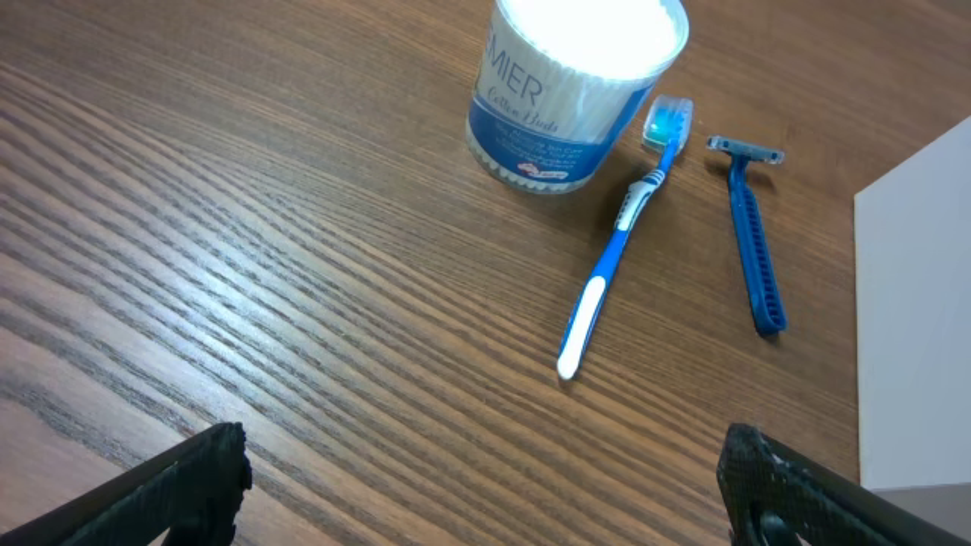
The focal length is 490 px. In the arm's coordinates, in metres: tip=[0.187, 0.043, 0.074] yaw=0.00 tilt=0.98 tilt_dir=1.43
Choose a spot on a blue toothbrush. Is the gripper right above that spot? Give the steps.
Blue toothbrush: at (669, 116)
Where the gripper would land: (427, 491)
Error right in the image ≈ 0.124 m
Error up in the image ≈ 0.201 m
Image right, in the arm's axes = (cos(yaw), sin(yaw)) = (cos(0.00), sin(0.00)) = (1.000, 0.000)
Image up, in the arm's axes = (-sin(yaw), cos(yaw)) = (0.000, 1.000)
Move = error right * image right + error up * image up = 0.124 * (1.000, 0.000) + 0.201 * (0.000, 1.000) = (0.124, 0.201) m
Goal = tip + move = (0.187, 0.043) + (0.124, 0.201) = (0.311, 0.244) m
Length of the move = sqrt(0.124^2 + 0.201^2) = 0.236 m
Lined up (within 0.02 m)? 0.236 >= 0.02, so no
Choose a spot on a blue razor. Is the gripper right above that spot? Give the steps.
Blue razor: at (747, 152)
Where the gripper would land: (427, 491)
Error right in the image ≈ 0.164 m
Error up in the image ≈ 0.176 m
Image right, in the arm's axes = (cos(yaw), sin(yaw)) = (cos(0.00), sin(0.00)) = (1.000, 0.000)
Image up, in the arm's axes = (-sin(yaw), cos(yaw)) = (0.000, 1.000)
Move = error right * image right + error up * image up = 0.164 * (1.000, 0.000) + 0.176 * (0.000, 1.000) = (0.164, 0.176) m
Goal = tip + move = (0.187, 0.043) + (0.164, 0.176) = (0.351, 0.219) m
Length of the move = sqrt(0.164^2 + 0.176^2) = 0.241 m
Lined up (within 0.02 m)? 0.241 >= 0.02, so no
